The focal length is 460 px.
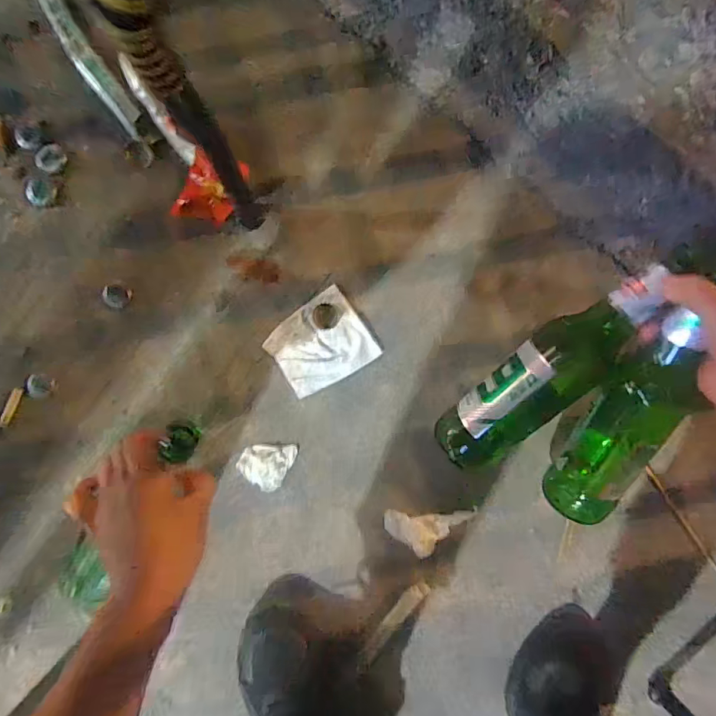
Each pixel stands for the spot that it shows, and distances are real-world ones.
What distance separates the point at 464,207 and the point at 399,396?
210 mm

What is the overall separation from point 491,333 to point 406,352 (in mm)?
91

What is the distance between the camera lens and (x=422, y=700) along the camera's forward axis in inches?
20.73

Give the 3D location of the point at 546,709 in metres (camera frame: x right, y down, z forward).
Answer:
(0.193, 0.359, 0.462)

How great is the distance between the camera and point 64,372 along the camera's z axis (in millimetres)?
494

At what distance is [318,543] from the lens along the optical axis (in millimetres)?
513

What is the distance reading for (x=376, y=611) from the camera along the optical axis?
507 millimetres

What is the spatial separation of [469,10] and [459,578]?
1.934 feet

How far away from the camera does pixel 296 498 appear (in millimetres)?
501

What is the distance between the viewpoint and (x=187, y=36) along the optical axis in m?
0.438

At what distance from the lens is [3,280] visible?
478mm

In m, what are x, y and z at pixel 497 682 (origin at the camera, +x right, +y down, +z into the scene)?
(0.161, 0.374, 0.523)

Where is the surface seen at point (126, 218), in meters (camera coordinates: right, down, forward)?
(-0.234, -0.142, 0.478)

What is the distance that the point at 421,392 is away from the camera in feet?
1.608

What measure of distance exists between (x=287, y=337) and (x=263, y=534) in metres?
0.218

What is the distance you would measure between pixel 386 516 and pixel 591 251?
13.97 inches

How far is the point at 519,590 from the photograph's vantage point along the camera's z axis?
0.513 m

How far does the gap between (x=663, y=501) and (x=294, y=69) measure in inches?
23.37
